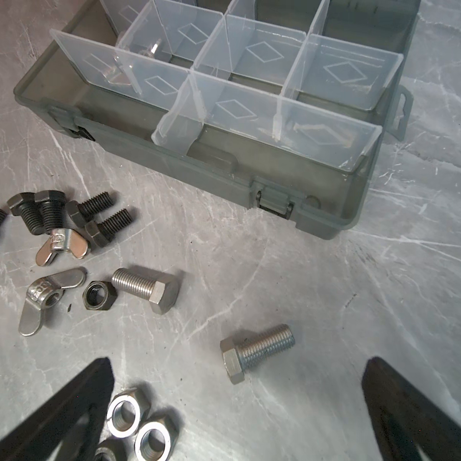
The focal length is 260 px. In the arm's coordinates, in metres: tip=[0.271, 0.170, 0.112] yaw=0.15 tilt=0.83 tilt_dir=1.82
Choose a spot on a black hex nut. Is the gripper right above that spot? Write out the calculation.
Black hex nut: at (98, 295)
Going straight down, the gripper lands at: (247, 351)
Error right in the picture ≈ -0.119 m
Error up in the picture ≈ 0.037 m
Picture right, in the arm's axes = (cos(yaw), sin(yaw)) = (cos(0.15), sin(0.15)) = (0.989, 0.149)
Picture up, in the arm's axes = (-sin(yaw), cos(yaw)) = (-0.149, 0.989)
Move = error right * picture right + error up * picture up = -0.119 * (0.989, 0.149) + 0.037 * (-0.149, 0.989) = (-0.123, 0.019) m
Target = tip + move = (0.271, 0.170) + (-0.123, 0.019) = (0.148, 0.189) m
Length of the move = sqrt((-0.123)^2 + 0.019^2) = 0.124 m
Lined up (within 0.02 m)? 0.124 >= 0.02, so no
